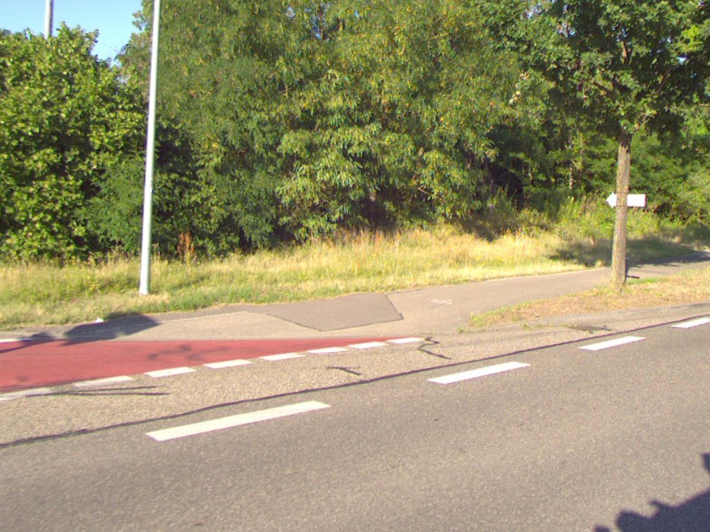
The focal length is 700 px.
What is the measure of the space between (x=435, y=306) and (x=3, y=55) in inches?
444

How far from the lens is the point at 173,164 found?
17.3 meters

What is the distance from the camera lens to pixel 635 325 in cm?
1081

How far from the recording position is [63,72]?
1576cm

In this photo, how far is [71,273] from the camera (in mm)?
13639

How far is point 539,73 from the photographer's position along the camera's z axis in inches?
433

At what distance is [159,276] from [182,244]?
9.50 feet

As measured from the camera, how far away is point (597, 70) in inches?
518

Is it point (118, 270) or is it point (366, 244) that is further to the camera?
point (366, 244)

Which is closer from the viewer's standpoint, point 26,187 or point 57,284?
point 57,284

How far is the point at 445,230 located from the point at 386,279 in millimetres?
10551

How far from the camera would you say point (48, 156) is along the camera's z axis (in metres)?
14.4

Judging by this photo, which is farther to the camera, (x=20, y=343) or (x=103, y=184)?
(x=103, y=184)

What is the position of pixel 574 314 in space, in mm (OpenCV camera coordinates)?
(3492, 731, 11293)

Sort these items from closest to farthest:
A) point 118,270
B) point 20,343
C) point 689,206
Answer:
point 20,343
point 118,270
point 689,206

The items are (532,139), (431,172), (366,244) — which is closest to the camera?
(366,244)

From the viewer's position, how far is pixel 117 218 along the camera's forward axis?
14329 millimetres

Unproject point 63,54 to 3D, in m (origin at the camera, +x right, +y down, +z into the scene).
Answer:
(-6.92, -4.82, 16.14)

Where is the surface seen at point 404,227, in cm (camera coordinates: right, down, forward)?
(172, -132, 2450)

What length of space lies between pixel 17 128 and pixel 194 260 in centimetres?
488

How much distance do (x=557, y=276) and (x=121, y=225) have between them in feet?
31.8

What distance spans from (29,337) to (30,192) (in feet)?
22.4

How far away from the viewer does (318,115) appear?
66.4 feet
